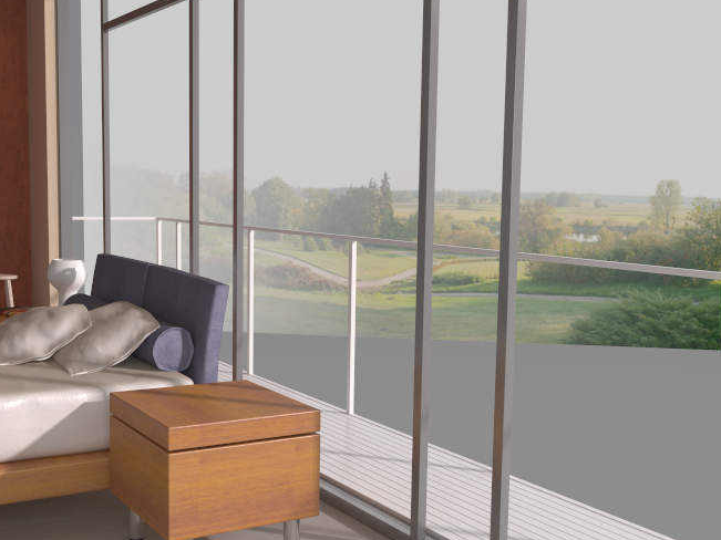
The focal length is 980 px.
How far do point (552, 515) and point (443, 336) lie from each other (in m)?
20.5

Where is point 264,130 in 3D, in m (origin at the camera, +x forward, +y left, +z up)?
(24.58, 2.38, 3.47)

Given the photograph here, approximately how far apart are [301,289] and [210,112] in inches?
195

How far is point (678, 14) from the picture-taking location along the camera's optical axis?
903 inches

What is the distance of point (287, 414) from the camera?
3.40 metres

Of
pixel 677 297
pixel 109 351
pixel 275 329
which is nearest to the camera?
pixel 109 351

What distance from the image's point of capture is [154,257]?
25255 millimetres

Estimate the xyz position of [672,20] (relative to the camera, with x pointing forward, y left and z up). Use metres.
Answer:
(22.97, -7.30, 5.83)

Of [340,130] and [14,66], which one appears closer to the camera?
[14,66]

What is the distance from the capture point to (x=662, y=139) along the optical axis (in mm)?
23206

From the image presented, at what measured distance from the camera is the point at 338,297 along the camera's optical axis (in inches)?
970

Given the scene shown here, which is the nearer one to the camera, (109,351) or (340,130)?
(109,351)

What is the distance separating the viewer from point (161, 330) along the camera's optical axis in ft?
13.6

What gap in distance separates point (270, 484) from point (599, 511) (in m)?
1.38

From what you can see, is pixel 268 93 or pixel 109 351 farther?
pixel 268 93

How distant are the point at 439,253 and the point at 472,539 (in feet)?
68.0

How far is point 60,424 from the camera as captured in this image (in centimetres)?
371

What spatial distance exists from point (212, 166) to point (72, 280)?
64.0ft

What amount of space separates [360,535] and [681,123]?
21.2 meters

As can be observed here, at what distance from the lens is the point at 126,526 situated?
3.88 m

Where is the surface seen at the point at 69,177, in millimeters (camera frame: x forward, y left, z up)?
(7685, 2248, 712)

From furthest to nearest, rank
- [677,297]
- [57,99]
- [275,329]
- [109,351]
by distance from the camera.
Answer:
[275,329] > [677,297] > [57,99] > [109,351]

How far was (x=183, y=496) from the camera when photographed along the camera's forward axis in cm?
322
